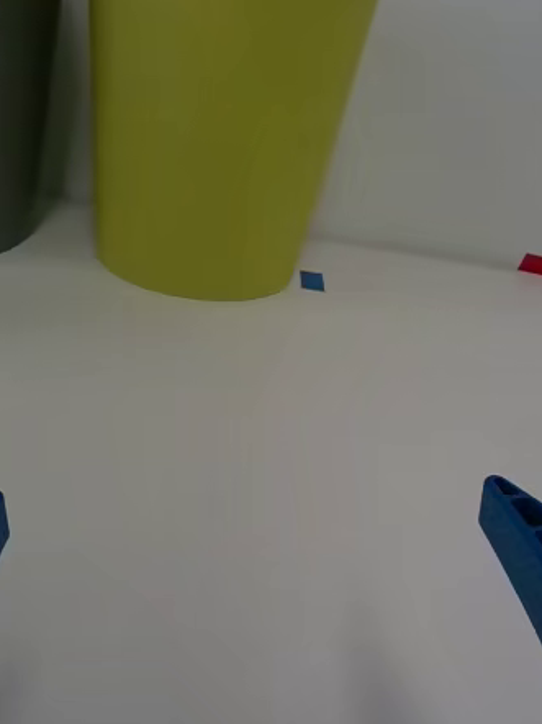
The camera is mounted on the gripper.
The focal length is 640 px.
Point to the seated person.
not in frame
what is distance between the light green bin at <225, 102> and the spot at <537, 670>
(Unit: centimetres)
31.9 centimetres
